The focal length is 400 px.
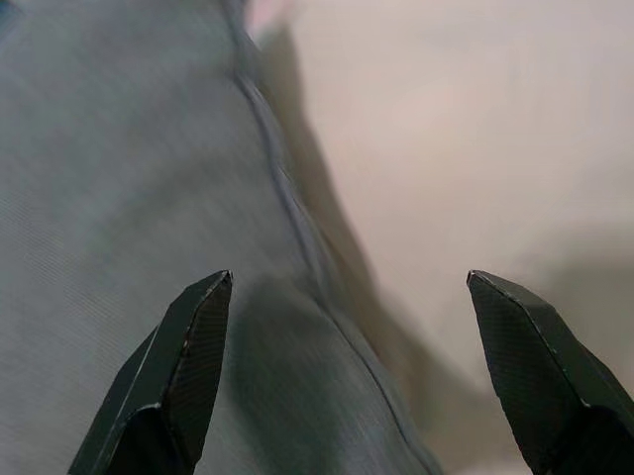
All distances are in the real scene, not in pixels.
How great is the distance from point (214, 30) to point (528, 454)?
0.625ft

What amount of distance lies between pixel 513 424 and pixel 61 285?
145 mm

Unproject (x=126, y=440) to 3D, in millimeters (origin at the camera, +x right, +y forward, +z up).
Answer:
(-31, 64, -33)

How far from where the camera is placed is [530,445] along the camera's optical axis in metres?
0.083

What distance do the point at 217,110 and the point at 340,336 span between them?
4.09 inches

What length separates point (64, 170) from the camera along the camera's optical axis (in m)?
0.155

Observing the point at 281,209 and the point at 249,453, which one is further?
the point at 281,209

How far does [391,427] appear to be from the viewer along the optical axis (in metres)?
0.111

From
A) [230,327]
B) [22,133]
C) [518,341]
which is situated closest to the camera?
[518,341]

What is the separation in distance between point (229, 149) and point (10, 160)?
0.087m

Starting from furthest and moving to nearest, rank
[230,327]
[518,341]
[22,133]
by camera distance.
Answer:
[22,133], [230,327], [518,341]

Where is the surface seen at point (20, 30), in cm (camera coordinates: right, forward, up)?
(-13.0, 17.5, 8.9)

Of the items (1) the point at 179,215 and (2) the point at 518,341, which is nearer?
(2) the point at 518,341

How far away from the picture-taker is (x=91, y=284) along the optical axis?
0.138 m

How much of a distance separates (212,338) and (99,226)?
8.0 cm

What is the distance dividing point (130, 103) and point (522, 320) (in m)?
0.160

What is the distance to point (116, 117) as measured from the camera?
0.529 ft

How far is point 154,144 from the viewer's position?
0.154 metres

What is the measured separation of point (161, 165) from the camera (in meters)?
0.150

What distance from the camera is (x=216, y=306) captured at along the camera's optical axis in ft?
0.319

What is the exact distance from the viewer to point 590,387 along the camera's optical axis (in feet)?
0.232

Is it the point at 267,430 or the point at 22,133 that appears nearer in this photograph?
the point at 267,430

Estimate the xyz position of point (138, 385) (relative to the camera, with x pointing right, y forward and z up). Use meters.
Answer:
(-0.032, 0.071, -0.027)
